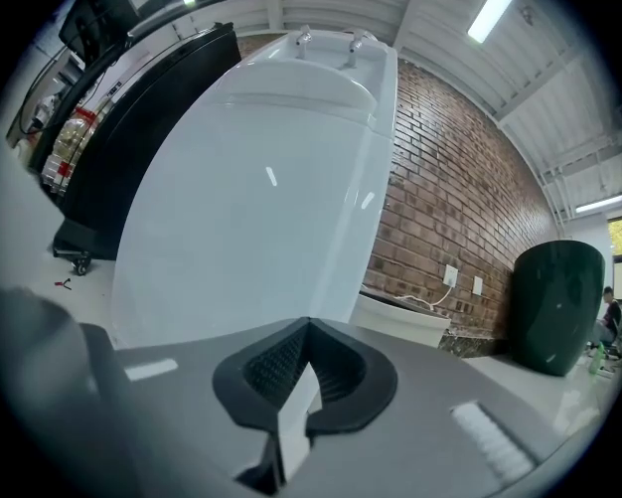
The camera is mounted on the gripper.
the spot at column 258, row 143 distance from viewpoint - 13 cm
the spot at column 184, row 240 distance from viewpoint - 12 cm
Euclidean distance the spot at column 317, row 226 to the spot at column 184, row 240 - 13 cm
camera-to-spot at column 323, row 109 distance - 12 cm
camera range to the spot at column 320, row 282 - 12 cm
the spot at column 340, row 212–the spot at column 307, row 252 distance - 4 cm
